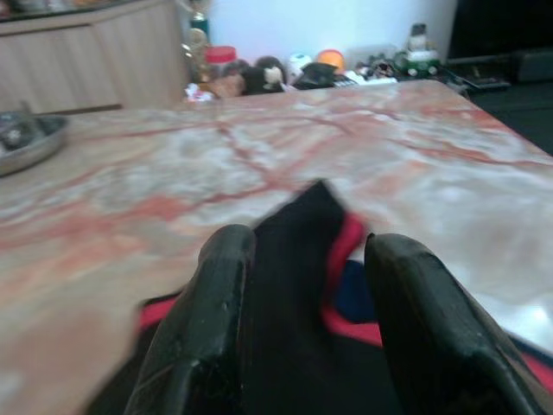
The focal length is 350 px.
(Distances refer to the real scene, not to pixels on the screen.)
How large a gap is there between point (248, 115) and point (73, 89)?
402mm

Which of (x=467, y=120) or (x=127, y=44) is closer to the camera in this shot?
(x=467, y=120)

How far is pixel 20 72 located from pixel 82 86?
4.39 inches

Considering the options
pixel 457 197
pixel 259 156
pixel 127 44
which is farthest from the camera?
pixel 127 44

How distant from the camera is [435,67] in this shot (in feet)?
3.684

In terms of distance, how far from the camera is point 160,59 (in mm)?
898

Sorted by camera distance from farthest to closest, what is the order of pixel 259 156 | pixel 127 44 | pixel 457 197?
pixel 127 44 > pixel 259 156 > pixel 457 197

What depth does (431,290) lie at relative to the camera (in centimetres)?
6.7

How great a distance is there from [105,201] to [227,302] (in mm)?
353

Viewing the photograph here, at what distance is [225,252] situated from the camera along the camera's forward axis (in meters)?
0.078

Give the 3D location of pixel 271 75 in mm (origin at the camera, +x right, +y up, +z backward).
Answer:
(-25, 411, -1096)

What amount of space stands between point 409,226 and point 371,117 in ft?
0.842

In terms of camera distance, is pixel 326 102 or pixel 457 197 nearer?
pixel 457 197

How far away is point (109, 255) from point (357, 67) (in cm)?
111.4

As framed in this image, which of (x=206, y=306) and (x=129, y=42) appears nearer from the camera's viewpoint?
(x=206, y=306)

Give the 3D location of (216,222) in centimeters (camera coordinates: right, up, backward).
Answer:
(-5.7, -1.4, -31.6)

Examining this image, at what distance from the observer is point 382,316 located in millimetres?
82

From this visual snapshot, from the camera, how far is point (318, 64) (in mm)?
980

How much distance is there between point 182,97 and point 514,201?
3.079 ft

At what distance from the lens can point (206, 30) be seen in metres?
1.100

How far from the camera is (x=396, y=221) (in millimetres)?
291

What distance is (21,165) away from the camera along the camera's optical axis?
45.8cm

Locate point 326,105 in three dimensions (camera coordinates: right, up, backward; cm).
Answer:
(7.4, 16.2, -55.8)
